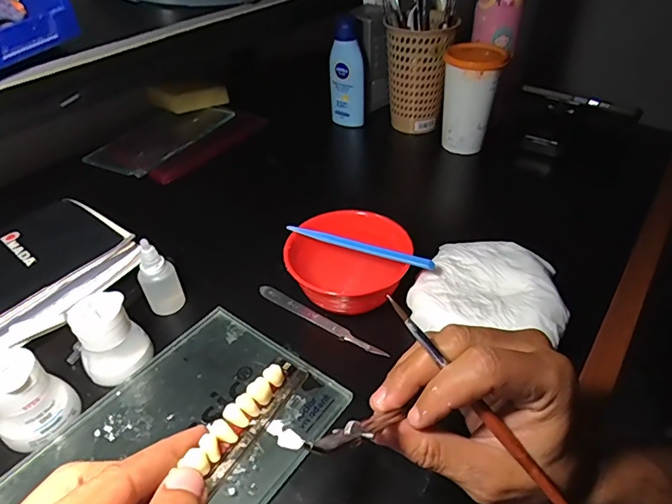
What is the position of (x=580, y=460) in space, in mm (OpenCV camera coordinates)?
(127, 108, 235)

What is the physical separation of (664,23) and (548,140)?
0.617 ft

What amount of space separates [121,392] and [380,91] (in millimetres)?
554

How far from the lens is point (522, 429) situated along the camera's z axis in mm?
225

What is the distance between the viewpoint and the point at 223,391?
1.176ft

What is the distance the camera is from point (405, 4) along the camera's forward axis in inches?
27.16

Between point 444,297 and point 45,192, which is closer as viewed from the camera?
point 444,297

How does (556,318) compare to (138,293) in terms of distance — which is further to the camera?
(138,293)

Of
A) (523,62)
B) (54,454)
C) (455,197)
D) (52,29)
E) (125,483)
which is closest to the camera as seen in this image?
(125,483)

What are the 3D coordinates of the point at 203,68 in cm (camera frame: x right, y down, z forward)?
(-20.7, -28.8, 73.0)

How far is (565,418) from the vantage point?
219mm

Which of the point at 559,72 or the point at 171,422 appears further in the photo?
the point at 559,72

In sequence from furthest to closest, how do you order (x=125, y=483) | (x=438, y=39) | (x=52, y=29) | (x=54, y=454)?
(x=438, y=39) → (x=52, y=29) → (x=54, y=454) → (x=125, y=483)

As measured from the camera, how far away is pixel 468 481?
0.732 ft

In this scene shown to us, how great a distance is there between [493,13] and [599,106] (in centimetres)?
18.8

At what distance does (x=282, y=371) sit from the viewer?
0.22m

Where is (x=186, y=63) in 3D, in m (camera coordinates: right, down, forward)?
(-0.231, -0.291, 0.723)

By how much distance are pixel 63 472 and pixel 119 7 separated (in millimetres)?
552

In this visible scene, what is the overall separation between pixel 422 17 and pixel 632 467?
0.58 metres

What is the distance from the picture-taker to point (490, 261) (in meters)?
0.40

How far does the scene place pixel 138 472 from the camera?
0.17m

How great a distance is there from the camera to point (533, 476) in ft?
0.72
